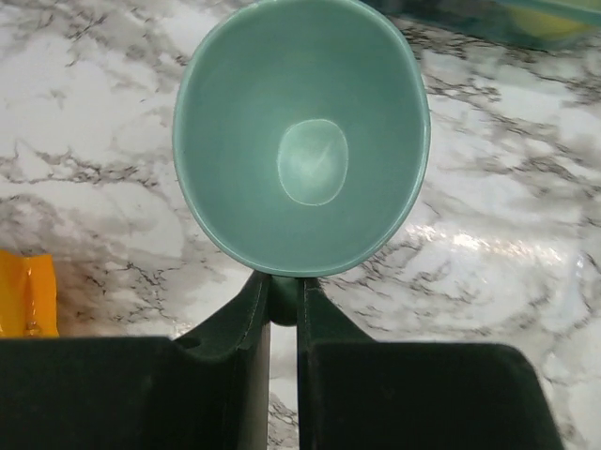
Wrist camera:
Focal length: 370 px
The surface at 108,22 closer than the surface at 240,206?
A) Yes B) No
B) No

Can you tell if the surface at 130,171 is more than 0.1 metres away from the camera?
A) Yes B) No
A) Yes

Compare the depth of the surface at 391,142 and the surface at 410,292. Which is farther?
A) the surface at 391,142 B) the surface at 410,292
B) the surface at 410,292

The surface at 449,77 — depth?
A) 0.287 metres B) 0.506 metres
A) 0.287 metres

Say whether the surface at 485,203 is located less than 0.18 metres from the camera that shot this.
A) No B) Yes
A) No

Measure how far the surface at 449,77 and the surface at 240,206 are from each other.
A) 0.232 metres B) 1.047 metres C) 0.493 metres D) 2.228 metres
A) 0.232 metres

How far is the surface at 130,171 to the surface at 485,203?
A) 0.129 metres B) 0.278 metres C) 0.189 metres D) 0.407 metres
B) 0.278 metres

